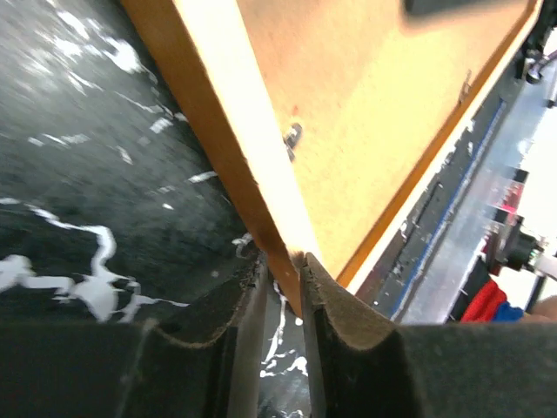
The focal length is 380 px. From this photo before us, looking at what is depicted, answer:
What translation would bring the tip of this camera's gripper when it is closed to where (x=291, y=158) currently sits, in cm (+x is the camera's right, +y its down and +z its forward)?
(0.4, -3.8, -0.8)

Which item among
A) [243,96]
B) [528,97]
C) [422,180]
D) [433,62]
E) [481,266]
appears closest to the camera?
[243,96]

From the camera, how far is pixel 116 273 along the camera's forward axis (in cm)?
10.8

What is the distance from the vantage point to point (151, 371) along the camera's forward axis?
36mm

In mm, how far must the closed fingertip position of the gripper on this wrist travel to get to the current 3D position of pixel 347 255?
70

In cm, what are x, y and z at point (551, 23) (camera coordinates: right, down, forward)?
(32.8, -22.2, 44.1)

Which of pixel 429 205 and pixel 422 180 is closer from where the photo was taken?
pixel 422 180

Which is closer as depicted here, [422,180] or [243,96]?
[243,96]

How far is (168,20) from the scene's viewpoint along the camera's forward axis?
78 mm

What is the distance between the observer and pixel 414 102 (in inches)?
8.05

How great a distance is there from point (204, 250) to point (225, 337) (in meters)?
0.07

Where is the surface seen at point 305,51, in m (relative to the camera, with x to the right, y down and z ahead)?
(0.009, -0.052, 0.124)

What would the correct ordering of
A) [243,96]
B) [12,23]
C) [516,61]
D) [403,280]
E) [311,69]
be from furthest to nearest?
[516,61] > [403,280] > [311,69] > [243,96] > [12,23]

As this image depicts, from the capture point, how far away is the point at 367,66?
156mm

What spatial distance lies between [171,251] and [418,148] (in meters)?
0.17

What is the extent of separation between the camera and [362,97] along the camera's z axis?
0.529 feet

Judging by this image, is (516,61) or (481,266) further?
(481,266)

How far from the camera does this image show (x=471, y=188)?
48.3 centimetres

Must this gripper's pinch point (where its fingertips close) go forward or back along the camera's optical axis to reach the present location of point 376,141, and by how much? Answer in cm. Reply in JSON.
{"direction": "forward", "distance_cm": 3.7}

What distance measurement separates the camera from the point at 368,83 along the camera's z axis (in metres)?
0.16

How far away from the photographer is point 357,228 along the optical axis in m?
0.21

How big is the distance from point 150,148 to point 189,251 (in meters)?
0.04

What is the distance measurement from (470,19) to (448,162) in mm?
148

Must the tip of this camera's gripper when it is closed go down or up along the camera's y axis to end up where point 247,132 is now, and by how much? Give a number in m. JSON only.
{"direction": "up", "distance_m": 0.039}

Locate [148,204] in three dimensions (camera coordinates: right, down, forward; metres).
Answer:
(-0.037, -0.001, 0.108)

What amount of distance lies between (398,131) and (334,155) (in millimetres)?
59

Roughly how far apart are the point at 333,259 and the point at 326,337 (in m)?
0.13
